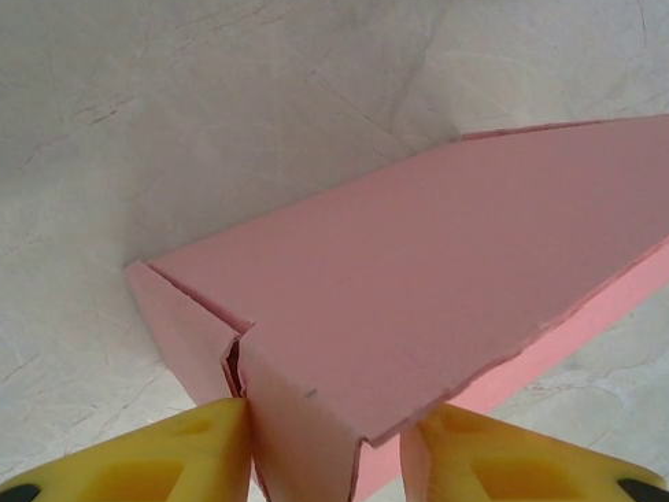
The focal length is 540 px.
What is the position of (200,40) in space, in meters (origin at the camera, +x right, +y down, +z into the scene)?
(-0.048, -0.075, 0.186)

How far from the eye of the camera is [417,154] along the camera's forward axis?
0.771 feet

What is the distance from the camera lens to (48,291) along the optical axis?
0.169m

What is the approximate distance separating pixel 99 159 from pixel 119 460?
12.7cm

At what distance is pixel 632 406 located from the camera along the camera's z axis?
0.324 meters

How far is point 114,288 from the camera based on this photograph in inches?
7.03

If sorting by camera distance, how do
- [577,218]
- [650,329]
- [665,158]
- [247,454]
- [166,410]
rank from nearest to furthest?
[247,454], [577,218], [665,158], [166,410], [650,329]

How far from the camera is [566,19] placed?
27.6cm

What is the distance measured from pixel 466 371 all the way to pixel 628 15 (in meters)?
0.310

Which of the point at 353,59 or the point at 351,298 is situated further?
the point at 353,59

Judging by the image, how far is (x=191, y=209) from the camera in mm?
189

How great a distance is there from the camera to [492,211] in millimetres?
132

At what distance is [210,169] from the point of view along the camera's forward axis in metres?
0.191

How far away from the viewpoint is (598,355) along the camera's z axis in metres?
0.305

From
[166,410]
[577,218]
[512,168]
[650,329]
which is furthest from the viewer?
[650,329]

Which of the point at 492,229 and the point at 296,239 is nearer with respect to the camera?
the point at 492,229

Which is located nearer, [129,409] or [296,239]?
[296,239]

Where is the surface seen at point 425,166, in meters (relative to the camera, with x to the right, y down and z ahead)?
(0.035, -0.032, 0.206)

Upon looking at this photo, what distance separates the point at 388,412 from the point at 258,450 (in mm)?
41

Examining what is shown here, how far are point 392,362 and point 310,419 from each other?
0.046 ft

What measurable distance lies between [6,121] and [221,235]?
0.075m

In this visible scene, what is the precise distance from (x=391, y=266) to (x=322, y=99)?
11.6cm

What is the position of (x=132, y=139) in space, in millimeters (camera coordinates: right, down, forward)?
(-68, -38, 178)
